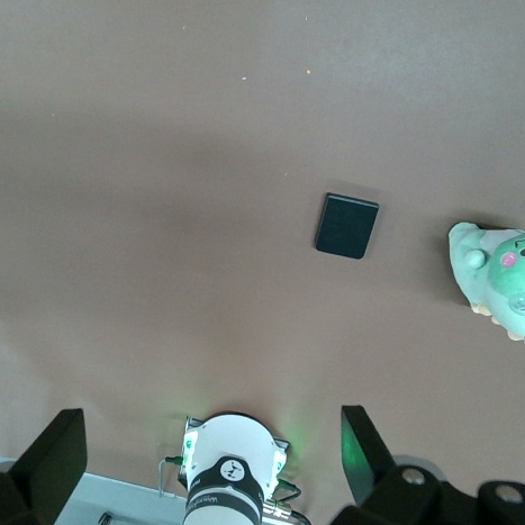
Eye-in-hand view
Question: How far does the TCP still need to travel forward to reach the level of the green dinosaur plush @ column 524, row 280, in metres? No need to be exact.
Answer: ~0.29 m

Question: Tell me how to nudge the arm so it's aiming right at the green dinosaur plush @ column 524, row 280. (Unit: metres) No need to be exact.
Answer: 0.31 m right / 0.00 m up

